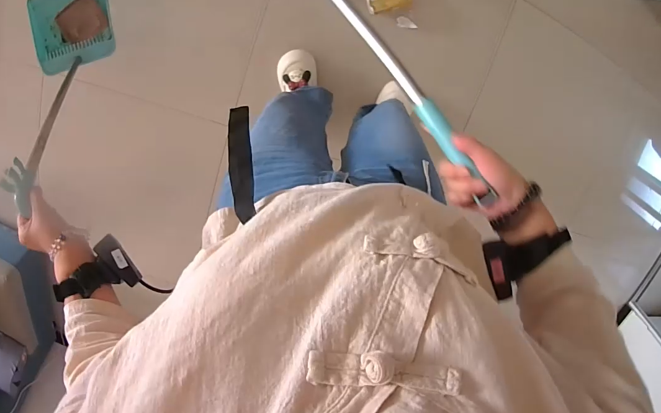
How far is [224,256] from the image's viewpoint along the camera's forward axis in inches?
8.97

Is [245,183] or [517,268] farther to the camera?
[245,183]

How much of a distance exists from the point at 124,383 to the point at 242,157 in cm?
33.9

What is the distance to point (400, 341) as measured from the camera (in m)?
0.186

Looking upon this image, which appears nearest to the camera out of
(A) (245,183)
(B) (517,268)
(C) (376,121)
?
(B) (517,268)

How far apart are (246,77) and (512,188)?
942 millimetres

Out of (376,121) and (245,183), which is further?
(376,121)

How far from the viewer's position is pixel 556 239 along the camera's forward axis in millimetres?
361

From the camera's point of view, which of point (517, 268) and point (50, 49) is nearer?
point (517, 268)

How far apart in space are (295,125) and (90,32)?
2.369 feet

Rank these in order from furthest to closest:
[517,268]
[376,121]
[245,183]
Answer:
1. [376,121]
2. [245,183]
3. [517,268]

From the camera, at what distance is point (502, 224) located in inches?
15.48

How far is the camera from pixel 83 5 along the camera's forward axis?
2.545ft

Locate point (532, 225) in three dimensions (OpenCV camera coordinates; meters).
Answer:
(0.219, 0.027, 0.372)

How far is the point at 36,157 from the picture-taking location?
44.1cm

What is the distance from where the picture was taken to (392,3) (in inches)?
38.20

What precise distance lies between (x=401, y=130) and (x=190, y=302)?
0.541 meters

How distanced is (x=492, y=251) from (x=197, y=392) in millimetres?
318

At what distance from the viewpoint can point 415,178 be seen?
57.0 centimetres

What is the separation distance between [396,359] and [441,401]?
0.106 feet

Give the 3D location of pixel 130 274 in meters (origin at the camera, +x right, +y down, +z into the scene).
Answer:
(-0.239, 0.090, 0.411)

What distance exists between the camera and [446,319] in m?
0.193

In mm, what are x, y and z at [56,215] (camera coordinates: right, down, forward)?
(-371, 25, 422)
